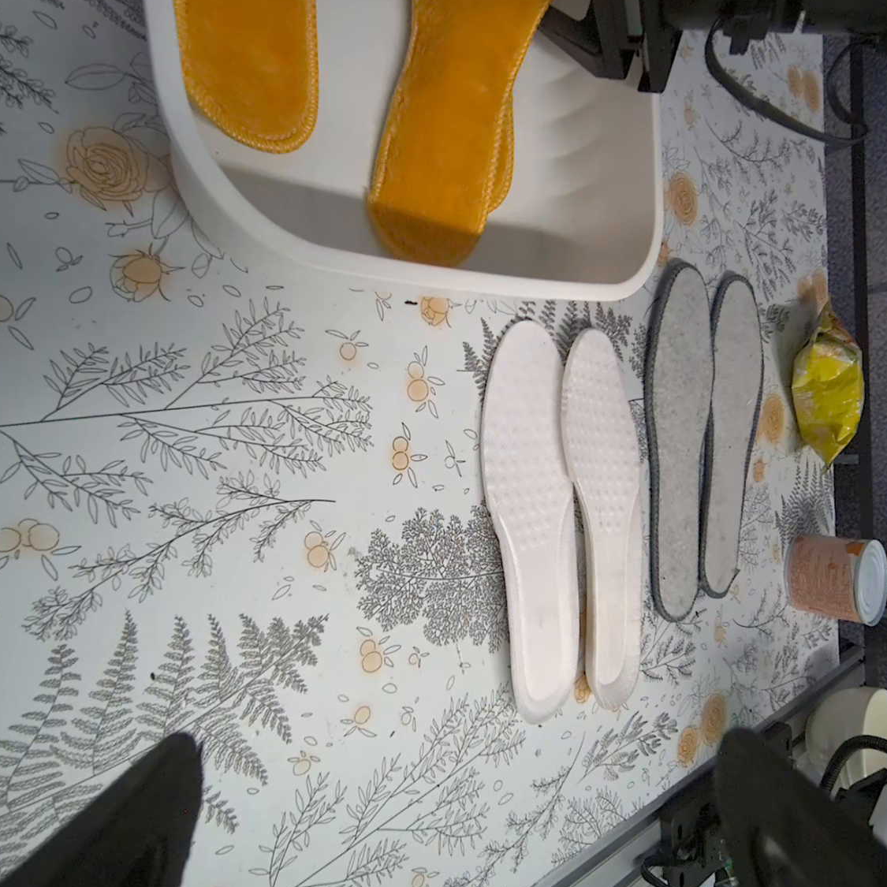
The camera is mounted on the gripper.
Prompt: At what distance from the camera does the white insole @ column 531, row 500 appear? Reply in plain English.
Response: I'd estimate 32.0 cm.

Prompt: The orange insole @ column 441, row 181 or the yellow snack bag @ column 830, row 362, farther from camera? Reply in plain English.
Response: The yellow snack bag lies farther out.

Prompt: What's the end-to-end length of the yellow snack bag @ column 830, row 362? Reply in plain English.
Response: Around 15.4 cm, longest side.

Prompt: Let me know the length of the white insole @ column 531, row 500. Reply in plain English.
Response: Around 22.5 cm, longest side.

